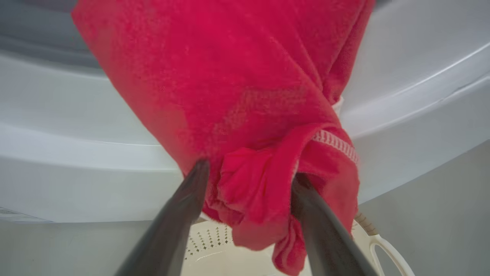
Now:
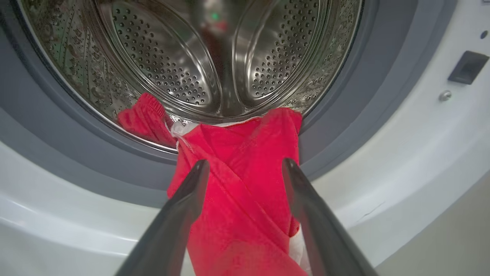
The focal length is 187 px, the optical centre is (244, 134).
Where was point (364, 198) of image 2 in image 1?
[434, 72]
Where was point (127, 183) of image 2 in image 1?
out of view
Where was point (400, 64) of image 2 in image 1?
out of view
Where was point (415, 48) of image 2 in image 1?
out of view
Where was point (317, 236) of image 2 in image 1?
on the gripper
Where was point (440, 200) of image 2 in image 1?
out of view
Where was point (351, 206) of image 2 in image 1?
[406, 88]
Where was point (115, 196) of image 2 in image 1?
out of view
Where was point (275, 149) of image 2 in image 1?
out of view
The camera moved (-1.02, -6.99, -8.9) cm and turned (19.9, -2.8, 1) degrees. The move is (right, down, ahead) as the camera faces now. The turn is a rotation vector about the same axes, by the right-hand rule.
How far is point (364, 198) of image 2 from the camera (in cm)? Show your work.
In image 1: (434, 72)
Lens distortion: too large to triangulate
Depth by eye ≈ 19.4 cm
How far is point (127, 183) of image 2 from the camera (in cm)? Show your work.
In image 1: out of view, so can't triangulate
Depth by eye ≈ 18.1 cm
